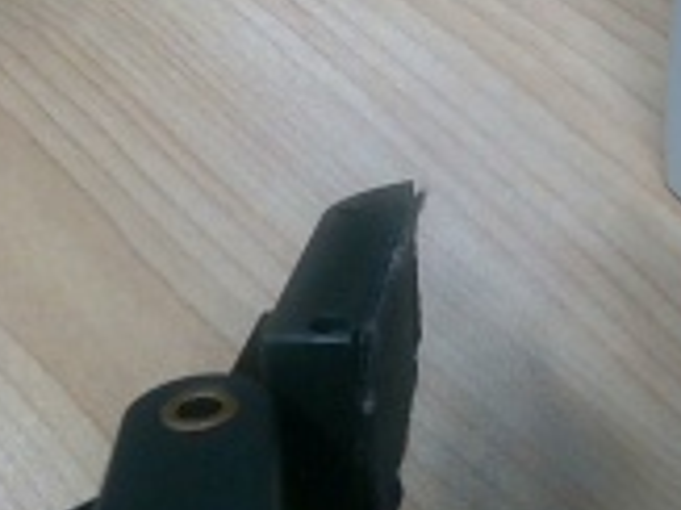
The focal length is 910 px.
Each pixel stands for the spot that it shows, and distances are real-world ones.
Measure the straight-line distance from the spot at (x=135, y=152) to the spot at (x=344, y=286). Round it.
That's roughly 8 centimeters.

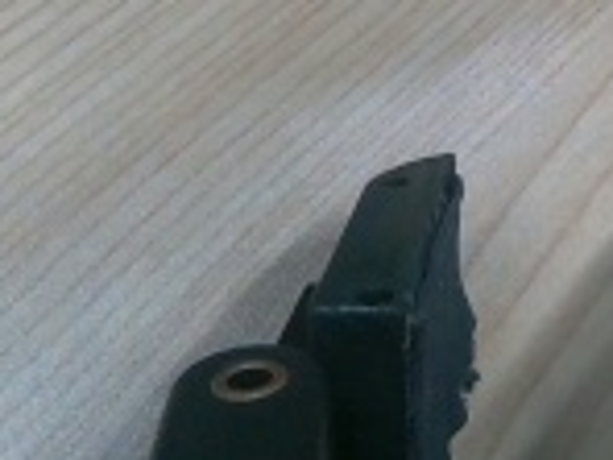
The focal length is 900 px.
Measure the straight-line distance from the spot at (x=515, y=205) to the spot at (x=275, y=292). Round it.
That's roughly 3 centimeters.

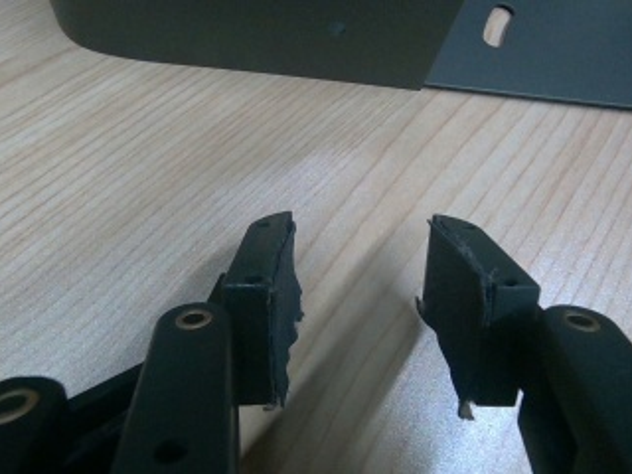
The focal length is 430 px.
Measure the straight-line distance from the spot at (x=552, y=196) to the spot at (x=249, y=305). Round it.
That's roughly 11 centimeters.

